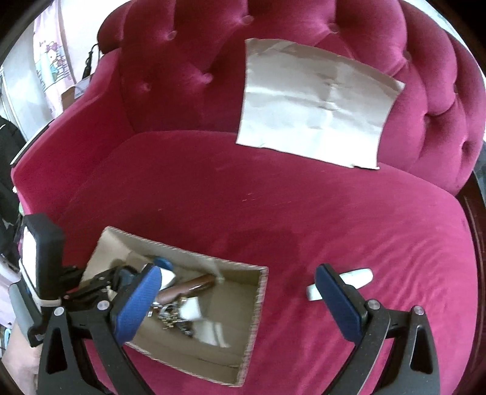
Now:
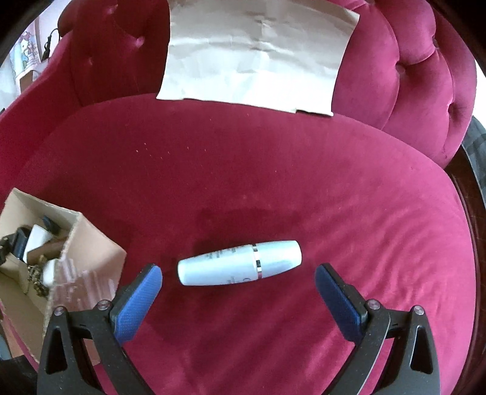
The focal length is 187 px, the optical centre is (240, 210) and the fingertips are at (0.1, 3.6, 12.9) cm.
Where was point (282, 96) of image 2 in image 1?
[342, 150]
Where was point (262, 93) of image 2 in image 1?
[327, 147]
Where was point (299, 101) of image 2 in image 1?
[353, 155]
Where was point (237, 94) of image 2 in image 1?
[308, 147]
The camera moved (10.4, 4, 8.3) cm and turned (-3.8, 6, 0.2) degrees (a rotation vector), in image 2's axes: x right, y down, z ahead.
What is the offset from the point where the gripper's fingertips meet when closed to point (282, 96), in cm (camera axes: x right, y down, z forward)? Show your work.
Same point in image 1: (342, 150)
Lens distortion: too large to triangulate
Estimated depth ≈ 25.2 cm
Right of the camera ≈ 6.8 cm
Down from the camera ≈ -18.1 cm
From the fingertips = (right, down, depth) − fingertips = (6.8, -18.1, 25.2) − (0.1, 3.6, 12.9) = (6.7, -21.7, 12.3) cm
Between the fingers? no
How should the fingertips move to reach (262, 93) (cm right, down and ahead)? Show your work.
Same point in image 1: (327, 147)
Lens distortion: too large to triangulate
Estimated depth ≈ 25.3 cm
Right of the camera ≈ 3.6 cm
Down from the camera ≈ -18.5 cm
From the fingertips = (right, down, depth) − fingertips = (3.6, -18.5, 25.3) − (0.1, 3.6, 12.9) = (3.5, -22.1, 12.4) cm
Between the fingers? no
